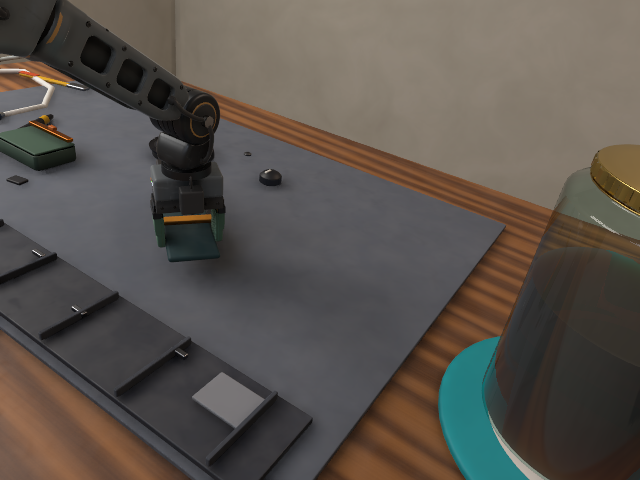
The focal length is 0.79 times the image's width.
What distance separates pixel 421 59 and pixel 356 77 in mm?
453

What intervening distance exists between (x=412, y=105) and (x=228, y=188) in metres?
2.33

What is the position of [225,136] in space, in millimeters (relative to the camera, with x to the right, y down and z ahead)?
(-239, -262, 1293)

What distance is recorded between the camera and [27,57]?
48.3cm

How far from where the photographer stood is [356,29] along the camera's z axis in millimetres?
3146

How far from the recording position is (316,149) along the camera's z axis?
1329 mm

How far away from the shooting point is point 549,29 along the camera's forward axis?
2585 mm

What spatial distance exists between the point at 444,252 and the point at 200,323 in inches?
18.64

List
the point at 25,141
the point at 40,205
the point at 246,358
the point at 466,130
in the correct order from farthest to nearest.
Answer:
the point at 466,130
the point at 25,141
the point at 40,205
the point at 246,358

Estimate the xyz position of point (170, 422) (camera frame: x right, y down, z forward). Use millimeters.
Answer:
(-160, 195, 545)

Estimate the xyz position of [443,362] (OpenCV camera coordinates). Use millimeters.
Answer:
(172, 170, 709)

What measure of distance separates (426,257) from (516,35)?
2.24 m

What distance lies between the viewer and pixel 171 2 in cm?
382.5

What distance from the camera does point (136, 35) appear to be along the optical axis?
368.0 cm

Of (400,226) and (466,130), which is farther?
(466,130)

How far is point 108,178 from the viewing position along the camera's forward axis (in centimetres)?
101.8

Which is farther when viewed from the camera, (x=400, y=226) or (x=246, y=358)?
(x=400, y=226)

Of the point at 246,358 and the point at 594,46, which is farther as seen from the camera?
the point at 594,46

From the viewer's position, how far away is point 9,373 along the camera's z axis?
596 millimetres

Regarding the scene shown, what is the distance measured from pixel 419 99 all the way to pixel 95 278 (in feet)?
8.81

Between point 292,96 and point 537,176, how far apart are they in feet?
5.63

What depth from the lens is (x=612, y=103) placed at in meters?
2.56

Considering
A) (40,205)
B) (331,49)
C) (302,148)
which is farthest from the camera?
(331,49)
